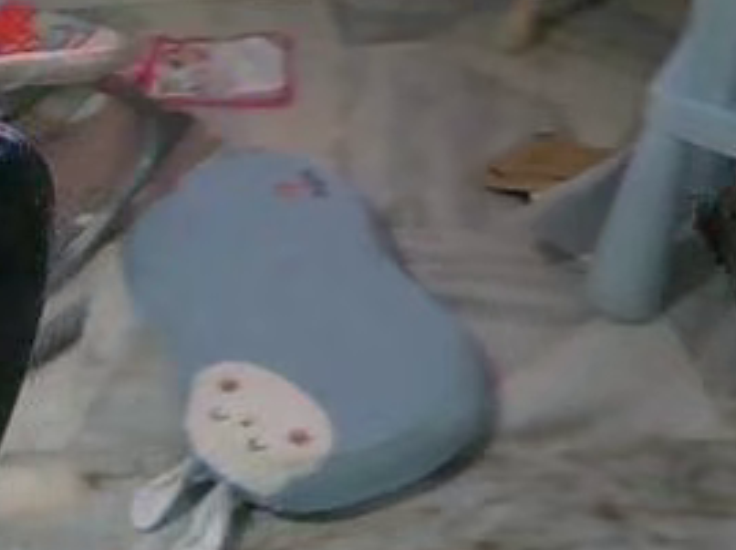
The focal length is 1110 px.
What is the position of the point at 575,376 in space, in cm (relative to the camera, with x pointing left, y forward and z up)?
(-20.2, 113.3, -9.6)

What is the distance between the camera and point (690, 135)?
1026 millimetres

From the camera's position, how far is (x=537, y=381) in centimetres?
112.6

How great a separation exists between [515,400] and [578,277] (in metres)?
0.191

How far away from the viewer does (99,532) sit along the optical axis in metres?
0.995

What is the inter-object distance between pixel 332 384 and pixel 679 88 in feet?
1.347

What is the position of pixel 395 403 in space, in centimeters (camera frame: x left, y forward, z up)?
(-2.2, 100.6, -11.0)

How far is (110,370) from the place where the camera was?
112.6cm

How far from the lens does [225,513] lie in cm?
97.3

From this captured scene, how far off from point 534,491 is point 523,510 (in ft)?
0.075

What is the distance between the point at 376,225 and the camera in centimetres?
119.1

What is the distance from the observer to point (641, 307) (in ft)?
3.831

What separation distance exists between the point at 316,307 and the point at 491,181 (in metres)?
0.359

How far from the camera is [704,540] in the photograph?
1.003 metres

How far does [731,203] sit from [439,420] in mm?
911

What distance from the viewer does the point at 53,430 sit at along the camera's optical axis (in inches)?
42.18

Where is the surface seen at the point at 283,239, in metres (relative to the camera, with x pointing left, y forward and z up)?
(0.089, 1.159, 0.038)
